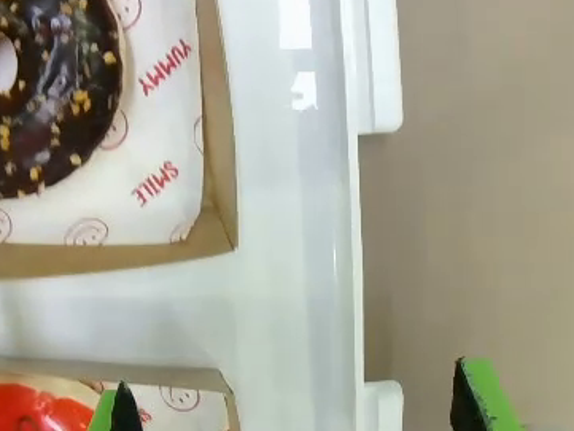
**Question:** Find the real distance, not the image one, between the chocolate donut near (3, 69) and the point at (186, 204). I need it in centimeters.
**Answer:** Around 8.6 centimeters.

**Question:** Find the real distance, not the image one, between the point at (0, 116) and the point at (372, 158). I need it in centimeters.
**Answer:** Around 13.6 centimeters.

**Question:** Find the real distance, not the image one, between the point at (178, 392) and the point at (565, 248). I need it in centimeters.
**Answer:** Around 17.6 centimeters.

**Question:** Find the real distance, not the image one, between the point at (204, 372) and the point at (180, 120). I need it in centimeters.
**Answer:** Around 10.1 centimeters.

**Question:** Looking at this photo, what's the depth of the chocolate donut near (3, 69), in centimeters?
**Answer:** Around 18.8 centimeters.

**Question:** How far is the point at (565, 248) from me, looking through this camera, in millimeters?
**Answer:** About 231 millimeters.

